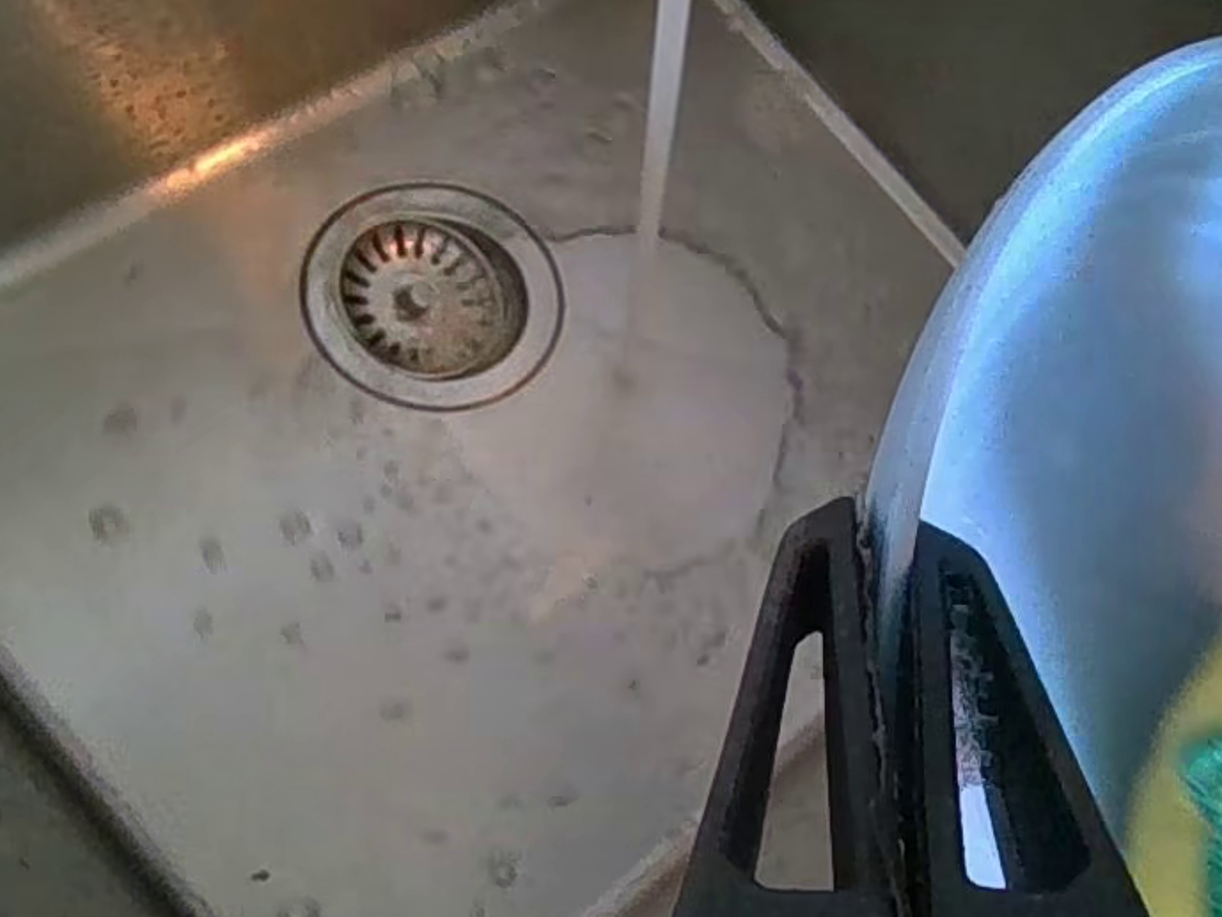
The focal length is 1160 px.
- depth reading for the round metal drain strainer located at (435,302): 525 millimetres
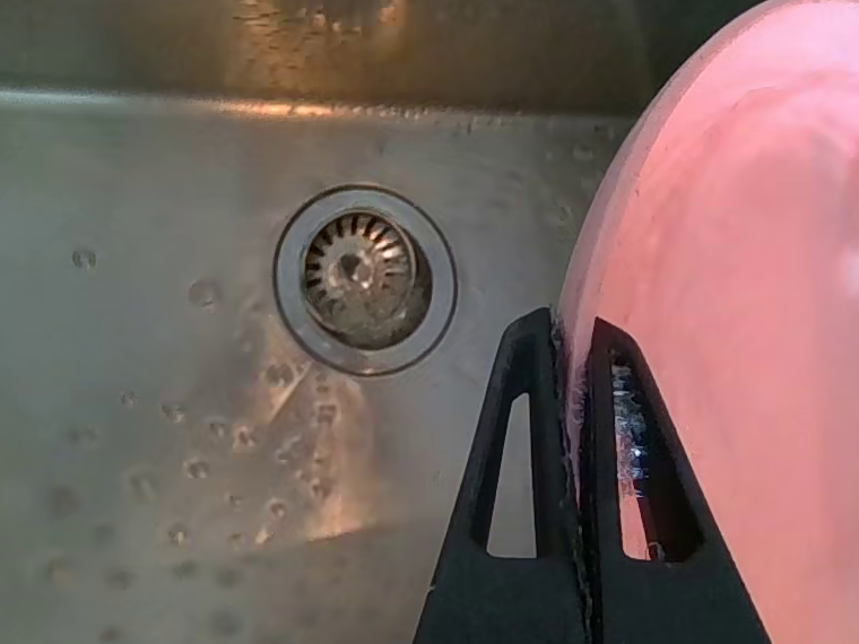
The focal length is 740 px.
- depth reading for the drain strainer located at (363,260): 438 millimetres
